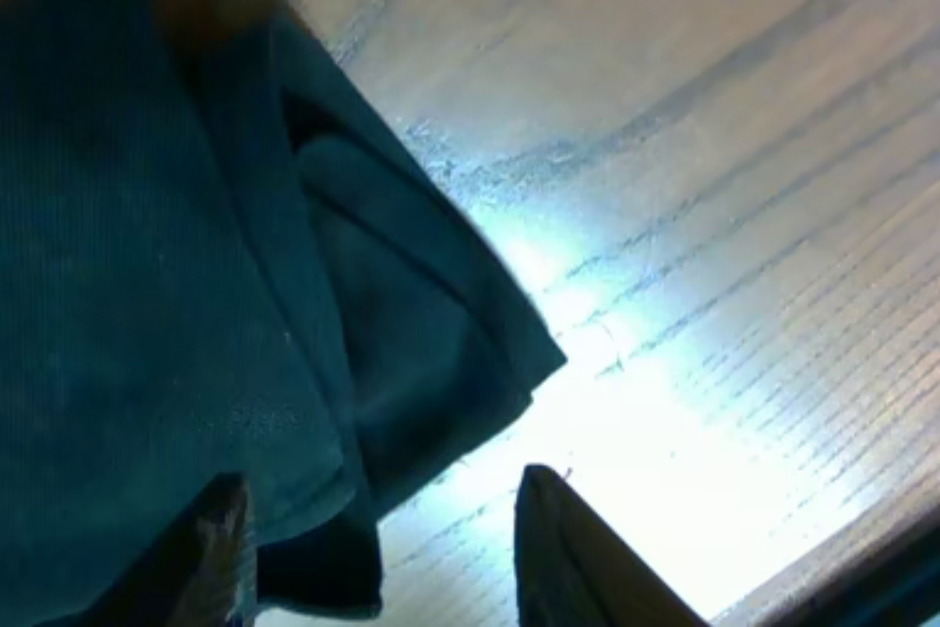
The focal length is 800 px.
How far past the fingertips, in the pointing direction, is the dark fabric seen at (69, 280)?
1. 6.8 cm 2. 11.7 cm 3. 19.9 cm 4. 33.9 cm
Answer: 1
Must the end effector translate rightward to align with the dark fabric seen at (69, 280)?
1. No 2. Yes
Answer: 1
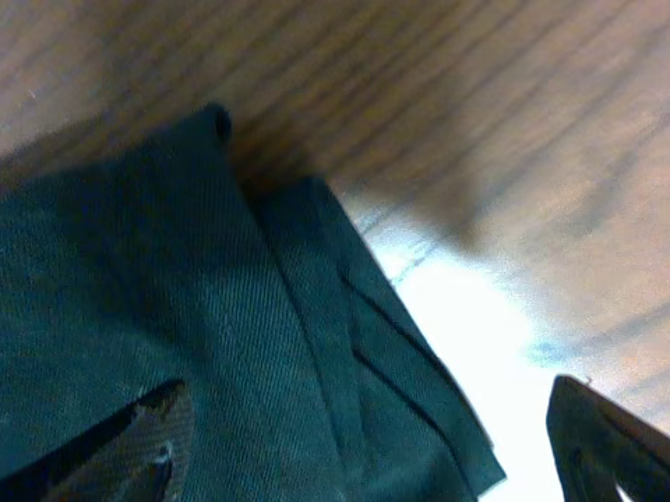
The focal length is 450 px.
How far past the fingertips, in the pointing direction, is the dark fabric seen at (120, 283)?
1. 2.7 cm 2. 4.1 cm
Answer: 1
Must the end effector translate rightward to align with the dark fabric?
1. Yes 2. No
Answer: 2
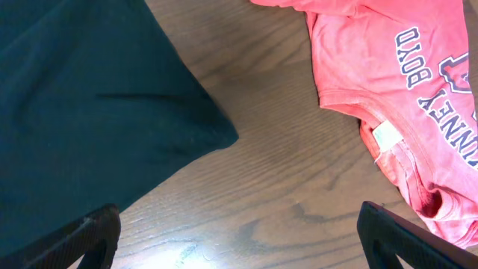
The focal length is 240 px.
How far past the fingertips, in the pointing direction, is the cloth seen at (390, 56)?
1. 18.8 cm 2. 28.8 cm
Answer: 2
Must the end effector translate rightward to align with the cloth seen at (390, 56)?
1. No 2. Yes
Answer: 2
